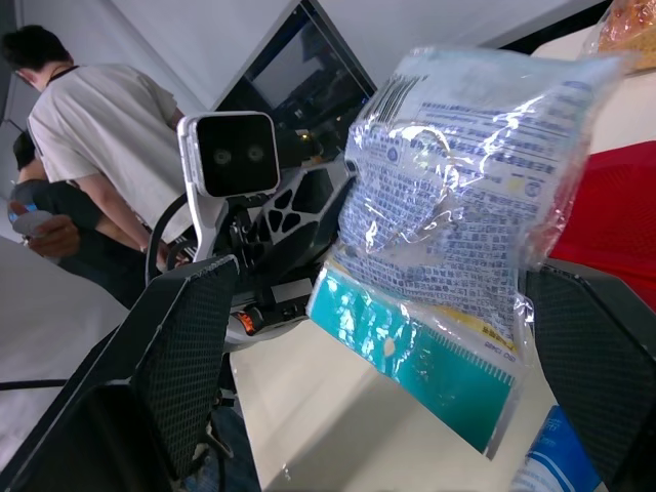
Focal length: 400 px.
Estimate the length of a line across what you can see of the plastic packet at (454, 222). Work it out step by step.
Real size ≈ 5.7 cm
Edge pixels: (351, 189), (546, 252)
Apparent size = √((546 - 351)² + (252 - 189)²) = 205 px
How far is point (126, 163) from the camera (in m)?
1.116
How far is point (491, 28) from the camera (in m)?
0.859
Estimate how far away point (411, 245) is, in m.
0.109
